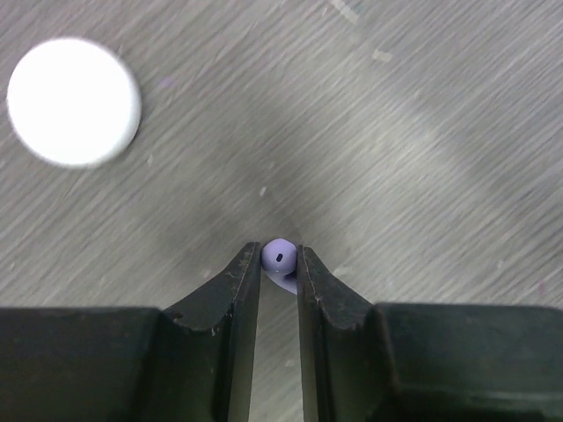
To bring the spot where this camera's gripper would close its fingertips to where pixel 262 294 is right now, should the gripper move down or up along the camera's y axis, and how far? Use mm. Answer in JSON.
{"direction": "down", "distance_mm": 20}

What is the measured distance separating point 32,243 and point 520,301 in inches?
8.74

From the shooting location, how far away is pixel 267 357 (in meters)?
0.156

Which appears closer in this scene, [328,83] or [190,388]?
[190,388]

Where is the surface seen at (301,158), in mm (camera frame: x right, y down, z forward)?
(9, -23, 150)

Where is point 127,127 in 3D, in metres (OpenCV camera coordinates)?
(-0.062, -0.034, 0.138)

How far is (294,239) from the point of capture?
0.153 metres

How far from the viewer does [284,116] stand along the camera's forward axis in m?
0.149

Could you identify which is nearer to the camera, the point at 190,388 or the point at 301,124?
the point at 190,388

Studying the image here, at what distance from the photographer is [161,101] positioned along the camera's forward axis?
0.149 m

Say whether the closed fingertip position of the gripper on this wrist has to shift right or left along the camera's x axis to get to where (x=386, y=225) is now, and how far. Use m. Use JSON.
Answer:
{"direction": "right", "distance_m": 0.049}

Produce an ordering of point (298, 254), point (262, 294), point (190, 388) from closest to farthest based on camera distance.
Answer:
point (190, 388), point (298, 254), point (262, 294)

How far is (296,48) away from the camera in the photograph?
5.80 inches

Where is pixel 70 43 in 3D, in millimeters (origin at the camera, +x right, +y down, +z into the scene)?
(-82, -65, 132)

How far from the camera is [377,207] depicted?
15.2 centimetres

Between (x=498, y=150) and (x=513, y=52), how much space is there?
0.042 m

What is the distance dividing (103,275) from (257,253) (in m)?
0.075

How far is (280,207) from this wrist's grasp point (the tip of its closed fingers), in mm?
19

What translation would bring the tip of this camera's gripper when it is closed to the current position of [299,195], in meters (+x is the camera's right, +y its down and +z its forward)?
(0.010, -0.024, 0.002)

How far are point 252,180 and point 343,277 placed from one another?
0.193 ft

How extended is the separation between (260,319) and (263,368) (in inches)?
0.91

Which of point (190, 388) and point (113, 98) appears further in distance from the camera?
point (113, 98)

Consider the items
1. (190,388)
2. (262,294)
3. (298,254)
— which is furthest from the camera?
(262,294)

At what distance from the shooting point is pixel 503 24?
14.6 cm

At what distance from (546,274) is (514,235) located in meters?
0.024

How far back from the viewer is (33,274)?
154 millimetres

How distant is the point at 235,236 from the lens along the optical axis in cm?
15.3
